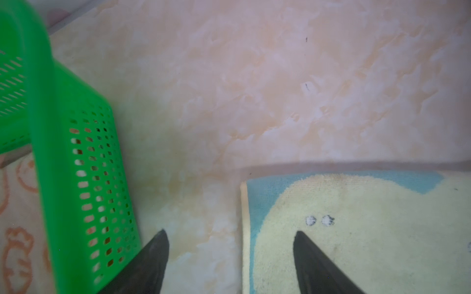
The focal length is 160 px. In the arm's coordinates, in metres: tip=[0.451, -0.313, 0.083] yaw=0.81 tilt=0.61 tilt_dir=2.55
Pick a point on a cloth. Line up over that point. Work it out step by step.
Cloth: at (388, 223)
Spot straight below the gripper: (236, 211)
Error right in the image: about 0.136 m
Error up in the image: about -0.007 m
Image right, in the arm's axes = (cos(yaw), sin(yaw)) = (cos(0.81), sin(0.81)) = (0.689, 0.724)
Image up, in the arm's axes = (-sin(yaw), cos(yaw)) = (-0.724, 0.689)
Move = error right * image right + error up * image up = 0.136 * (0.689, 0.724) + (-0.007) * (-0.724, 0.689) = (0.099, 0.094) m
Goal = tip + move = (0.451, -0.313) + (0.099, 0.094) = (0.550, -0.219) m
Length of the move = sqrt(0.099^2 + 0.094^2) = 0.137 m
Lined up before the move (within 0.02 m)? 0.137 >= 0.02, so no
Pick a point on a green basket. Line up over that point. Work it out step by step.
Green basket: at (54, 113)
Spot straight below the gripper: (236, 211)
Error right in the image: about -0.094 m
Error up in the image: about 0.068 m
Image right, in the arm's axes = (cos(yaw), sin(yaw)) = (cos(0.81), sin(0.81)) = (0.689, 0.724)
Image up, in the arm's axes = (-sin(yaw), cos(yaw)) = (-0.724, 0.689)
Move = error right * image right + error up * image up = -0.094 * (0.689, 0.724) + 0.068 * (-0.724, 0.689) = (-0.114, -0.021) m
Goal = tip + move = (0.451, -0.313) + (-0.114, -0.021) = (0.337, -0.334) m
Length of the move = sqrt((-0.114)^2 + (-0.021)^2) = 0.116 m
Lined up before the move (within 0.02 m)? 0.116 >= 0.02, so no
